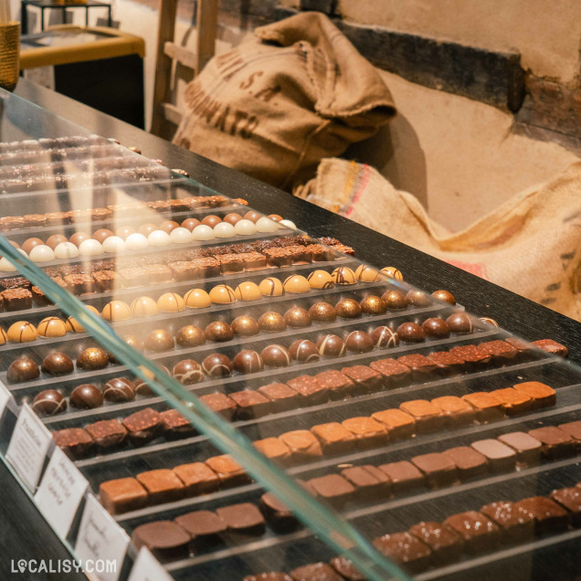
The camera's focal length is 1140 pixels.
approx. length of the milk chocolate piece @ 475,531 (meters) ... 0.030
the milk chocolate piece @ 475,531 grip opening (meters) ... 0.021
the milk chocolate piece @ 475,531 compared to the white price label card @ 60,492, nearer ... milk chocolate piece
